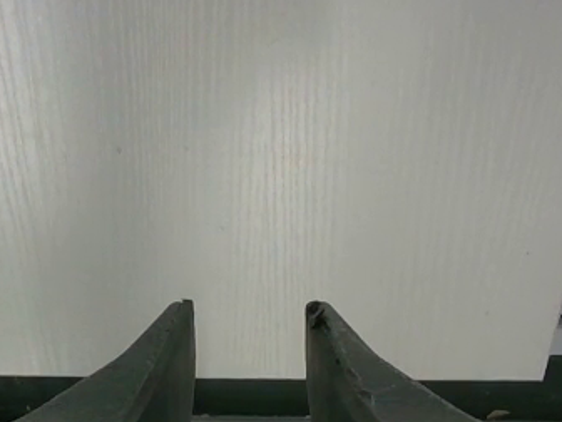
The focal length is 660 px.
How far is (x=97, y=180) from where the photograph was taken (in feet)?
1.045

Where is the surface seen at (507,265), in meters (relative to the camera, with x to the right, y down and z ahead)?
(0.119, 0.029, 0.347)

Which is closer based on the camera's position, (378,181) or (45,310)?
(378,181)

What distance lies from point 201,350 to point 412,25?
7.99 inches

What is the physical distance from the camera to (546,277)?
1.153 ft

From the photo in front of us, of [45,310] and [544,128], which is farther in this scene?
[45,310]

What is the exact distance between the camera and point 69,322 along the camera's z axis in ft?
1.160

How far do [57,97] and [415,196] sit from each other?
179 mm

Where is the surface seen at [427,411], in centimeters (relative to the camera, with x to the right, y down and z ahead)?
(1.9, 2.6, 8.5)

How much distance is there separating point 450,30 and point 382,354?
178mm

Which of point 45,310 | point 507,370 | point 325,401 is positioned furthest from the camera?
point 507,370

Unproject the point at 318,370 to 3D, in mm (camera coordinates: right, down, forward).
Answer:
(7, 28, 115)

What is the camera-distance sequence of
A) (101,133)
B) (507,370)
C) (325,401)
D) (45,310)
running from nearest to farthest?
(325,401), (101,133), (45,310), (507,370)

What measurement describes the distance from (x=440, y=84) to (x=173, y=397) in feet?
0.781

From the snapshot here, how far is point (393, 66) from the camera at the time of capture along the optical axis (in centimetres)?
30.0

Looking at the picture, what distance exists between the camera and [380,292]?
1.154ft

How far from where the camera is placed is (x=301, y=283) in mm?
348

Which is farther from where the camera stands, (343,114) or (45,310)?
(45,310)

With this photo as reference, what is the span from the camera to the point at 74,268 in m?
0.339

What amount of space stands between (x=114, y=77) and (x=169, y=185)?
0.188ft

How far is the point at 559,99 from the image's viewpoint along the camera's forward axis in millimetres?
310

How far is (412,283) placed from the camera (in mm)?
350
